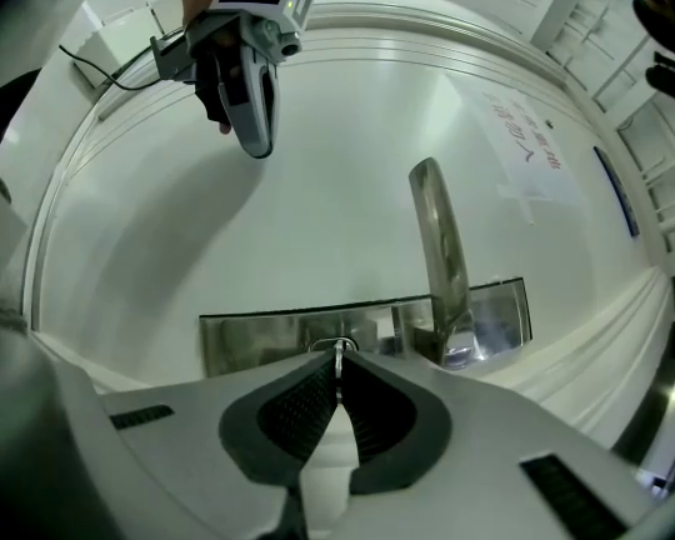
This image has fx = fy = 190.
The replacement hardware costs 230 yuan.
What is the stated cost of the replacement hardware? The stated cost of the replacement hardware is 230 yuan.
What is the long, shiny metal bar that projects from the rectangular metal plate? It is a door handle.
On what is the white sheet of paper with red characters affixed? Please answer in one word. Door
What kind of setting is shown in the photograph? The setting is an indoor space in front of a closed white door.
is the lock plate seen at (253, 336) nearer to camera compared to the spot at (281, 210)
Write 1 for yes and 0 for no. 1
